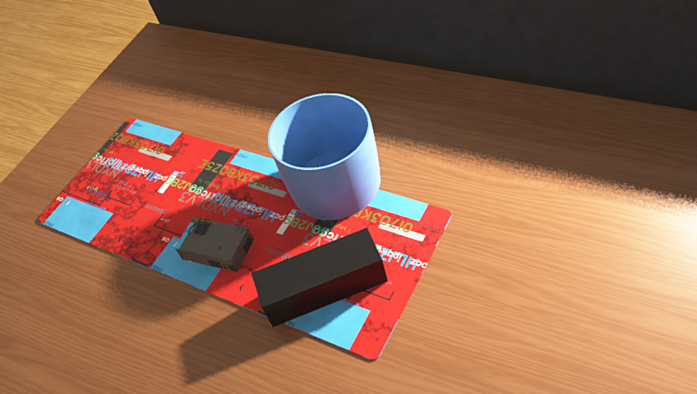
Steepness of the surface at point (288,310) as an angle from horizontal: 90°
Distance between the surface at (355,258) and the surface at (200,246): 25 cm
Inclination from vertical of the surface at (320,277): 90°
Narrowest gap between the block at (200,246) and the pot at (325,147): 8 cm
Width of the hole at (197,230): 3 cm
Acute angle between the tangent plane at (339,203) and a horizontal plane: 87°
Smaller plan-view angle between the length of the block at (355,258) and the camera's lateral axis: 19°
